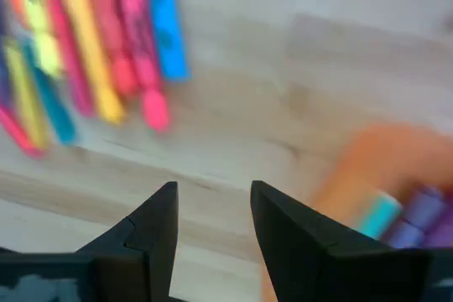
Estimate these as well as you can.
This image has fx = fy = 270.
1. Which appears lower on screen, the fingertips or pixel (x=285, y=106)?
The fingertips
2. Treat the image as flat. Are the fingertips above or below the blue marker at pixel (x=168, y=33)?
Below
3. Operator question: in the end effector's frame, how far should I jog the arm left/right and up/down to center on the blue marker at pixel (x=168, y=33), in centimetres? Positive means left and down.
[2.7, -6.4]
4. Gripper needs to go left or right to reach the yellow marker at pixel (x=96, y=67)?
left
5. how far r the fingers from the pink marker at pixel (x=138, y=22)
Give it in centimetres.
13.1
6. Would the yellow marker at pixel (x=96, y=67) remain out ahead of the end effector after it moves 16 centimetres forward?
No
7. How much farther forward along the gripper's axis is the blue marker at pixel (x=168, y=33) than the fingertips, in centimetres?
9.6
